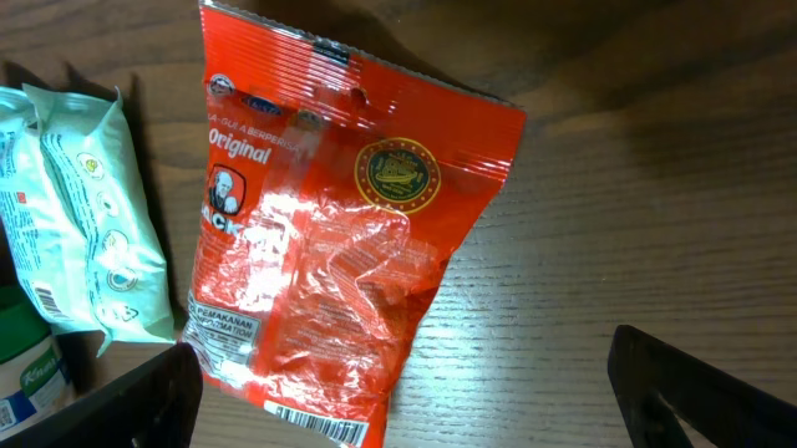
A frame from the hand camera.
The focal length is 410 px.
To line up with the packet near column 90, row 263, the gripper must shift left.
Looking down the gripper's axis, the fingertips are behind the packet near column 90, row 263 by 4 inches.
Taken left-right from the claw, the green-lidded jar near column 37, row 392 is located 7 inches to the left.
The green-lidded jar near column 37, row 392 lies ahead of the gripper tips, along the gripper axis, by 3 inches.
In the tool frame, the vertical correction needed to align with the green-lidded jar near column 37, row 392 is 4 inches down.
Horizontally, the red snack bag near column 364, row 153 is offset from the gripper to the left.
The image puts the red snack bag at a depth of 5 inches.
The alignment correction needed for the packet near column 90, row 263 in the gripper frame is 6 inches to the left and 1 inch down.
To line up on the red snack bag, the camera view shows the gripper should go up.
